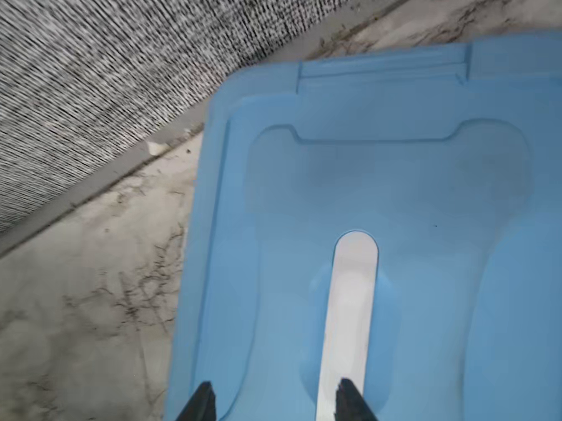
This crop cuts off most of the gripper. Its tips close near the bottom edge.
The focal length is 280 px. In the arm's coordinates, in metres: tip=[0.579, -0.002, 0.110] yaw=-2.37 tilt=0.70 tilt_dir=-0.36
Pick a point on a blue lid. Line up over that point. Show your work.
Blue lid: at (445, 195)
Spot straight below the gripper: (313, 349)
Offset right in the image ≈ 0.077 m
Offset up in the image ≈ 0.082 m
Image right, in the arm's axes = (cos(yaw), sin(yaw)) = (cos(-2.37), sin(-2.37)) = (-0.717, -0.697)
Image up, in the arm's axes = (-sin(yaw), cos(yaw)) = (0.697, -0.717)
Move = offset right × image right + offset up × image up = 0.077 × (-0.717, -0.697) + 0.082 × (0.697, -0.717) = (0.002, -0.112) m
New position = tip + move = (0.579, -0.002) + (0.002, -0.112) = (0.581, -0.114) m
Distance to move = √(0.002² + (-0.112)²) = 0.112 m
Lined up already (within 0.02 m)? 0.112 ≥ 0.02, so no
